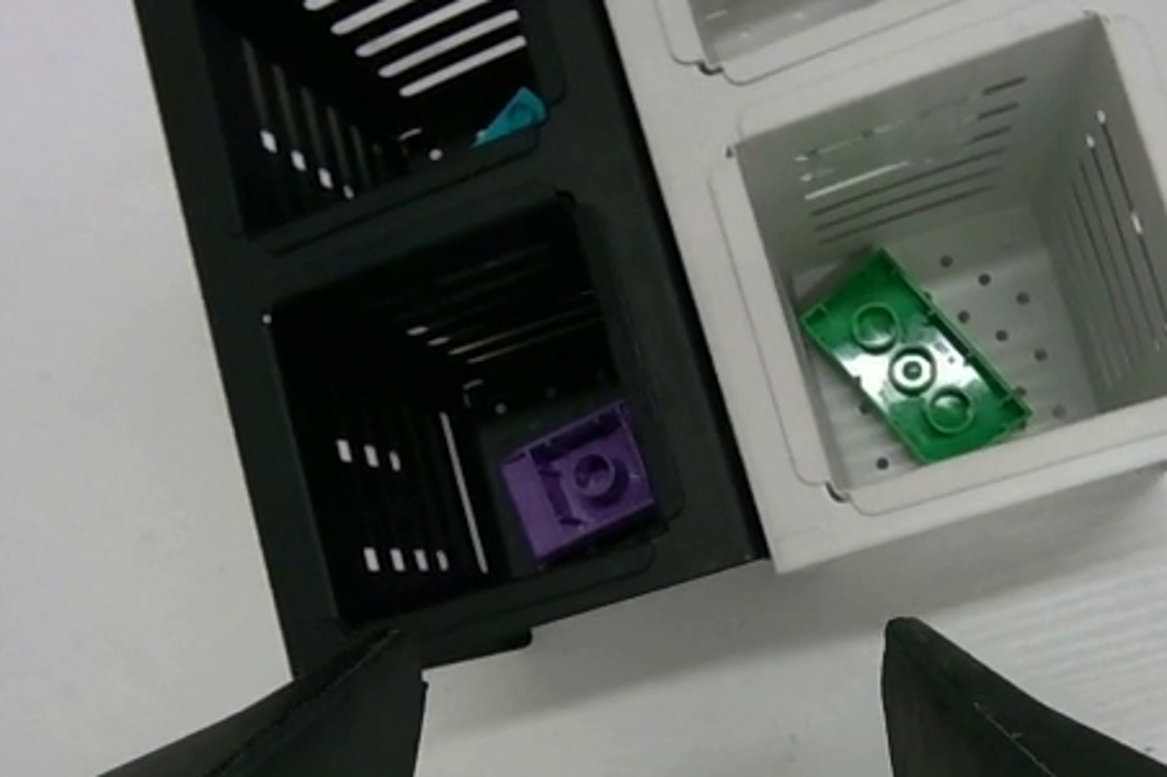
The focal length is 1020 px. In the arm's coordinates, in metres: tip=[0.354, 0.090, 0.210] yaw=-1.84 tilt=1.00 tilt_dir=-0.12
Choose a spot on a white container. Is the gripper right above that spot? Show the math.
White container: pixel (992, 274)
Going straight down, the gripper lands at: (805, 634)
Error right in the picture ≈ 0.060 m
Error up in the picture ≈ 0.104 m
Picture right, in the arm's axes = (cos(yaw), sin(yaw)) = (cos(-1.84), sin(-1.84)) = (-0.266, -0.964)
Picture up, in the arm's axes = (-sin(yaw), cos(yaw)) = (0.964, -0.266)
Move = error right · picture right + error up · picture up = 0.060 · (-0.266, -0.964) + 0.104 · (0.964, -0.266) = (0.084, -0.086) m
New position = tip + move = (0.354, 0.090) + (0.084, -0.086) = (0.438, 0.004) m
Length of the move = √(0.084² + (-0.086)²) = 0.120 m
Lined up (within 0.02 m)? 0.120 ≥ 0.02, so no
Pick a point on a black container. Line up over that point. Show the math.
Black container: pixel (411, 274)
Going straight down, the gripper lands at: (805, 634)
Error right in the picture ≈ -0.073 m
Error up in the picture ≈ 0.083 m
Picture right, in the arm's axes = (cos(yaw), sin(yaw)) = (cos(-1.84), sin(-1.84)) = (-0.266, -0.964)
Picture up, in the arm's axes = (-sin(yaw), cos(yaw)) = (0.964, -0.266)
Move = error right · picture right + error up · picture up = -0.073 · (-0.266, -0.964) + 0.083 · (0.964, -0.266) = (0.099, 0.048) m
New position = tip + move = (0.354, 0.090) + (0.099, 0.048) = (0.453, 0.138) m
Length of the move = √(0.099² + 0.048²) = 0.110 m
Lined up before the move (within 0.02 m)? 0.110 ≥ 0.02, so no
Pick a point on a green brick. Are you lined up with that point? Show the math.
Green brick: pixel (915, 370)
Going straight down, the gripper lands at: (805, 634)
Error right in the picture ≈ 0.037 m
Error up in the picture ≈ 0.075 m
Picture right, in the arm's axes = (cos(yaw), sin(yaw)) = (cos(-1.84), sin(-1.84)) = (-0.266, -0.964)
Picture up, in the arm's axes = (-sin(yaw), cos(yaw)) = (0.964, -0.266)
Move = error right · picture right + error up · picture up = 0.037 · (-0.266, -0.964) + 0.075 · (0.964, -0.266) = (0.062, -0.056) m
New position = tip + move = (0.354, 0.090) + (0.062, -0.056) = (0.416, 0.034) m
Length of the move = √(0.062² + (-0.056)²) = 0.084 m
Lined up (within 0.02 m)? 0.084 ≥ 0.02, so no
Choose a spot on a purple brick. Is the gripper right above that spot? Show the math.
Purple brick: pixel (579, 486)
Going straight down, the gripper lands at: (805, 634)
Error right in the picture ≈ -0.061 m
Error up in the picture ≈ 0.043 m
Picture right, in the arm's axes = (cos(yaw), sin(yaw)) = (cos(-1.84), sin(-1.84)) = (-0.266, -0.964)
Picture up, in the arm's axes = (-sin(yaw), cos(yaw)) = (0.964, -0.266)
Move = error right · picture right + error up · picture up = -0.061 · (-0.266, -0.964) + 0.043 · (0.964, -0.266) = (0.058, 0.047) m
New position = tip + move = (0.354, 0.090) + (0.058, 0.047) = (0.412, 0.137) m
Length of the move = √(0.058² + 0.047²) = 0.075 m
Lined up (within 0.02 m)? 0.075 ≥ 0.02, so no
